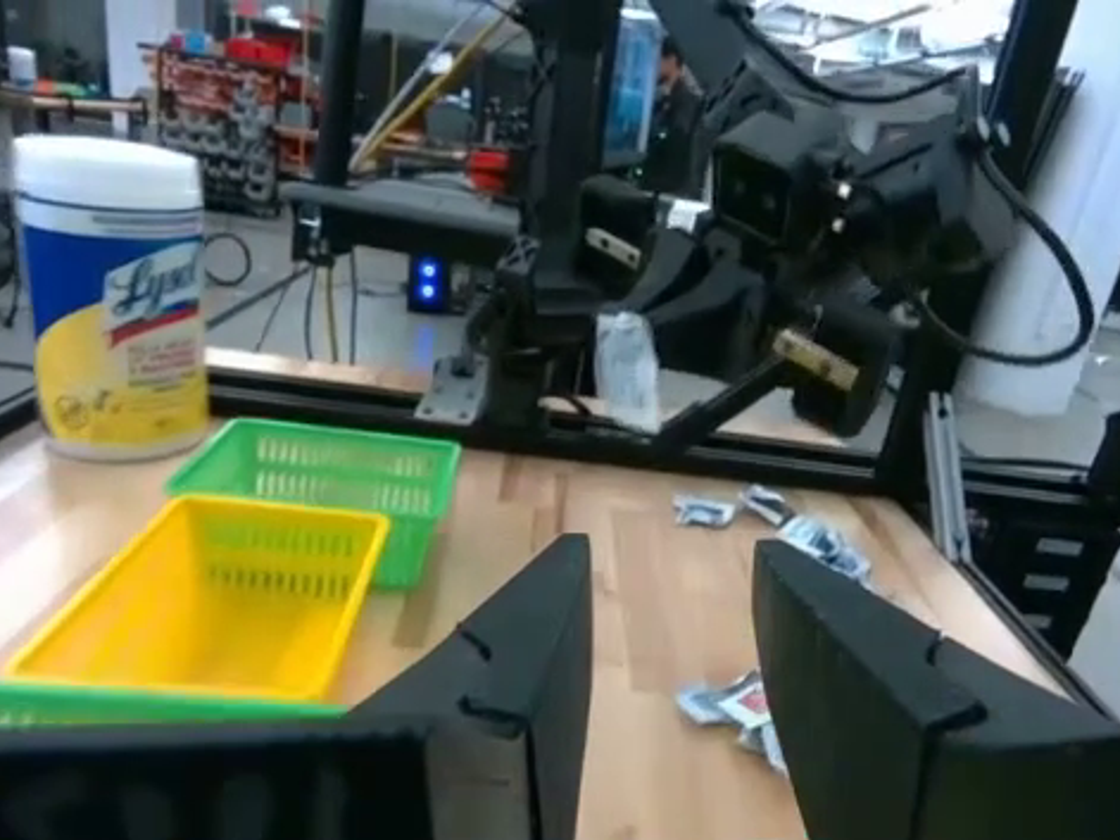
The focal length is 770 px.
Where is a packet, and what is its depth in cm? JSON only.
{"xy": [624, 360], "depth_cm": 33.8}
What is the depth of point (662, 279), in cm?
36.1
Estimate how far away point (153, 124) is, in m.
4.816
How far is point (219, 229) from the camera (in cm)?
486.0
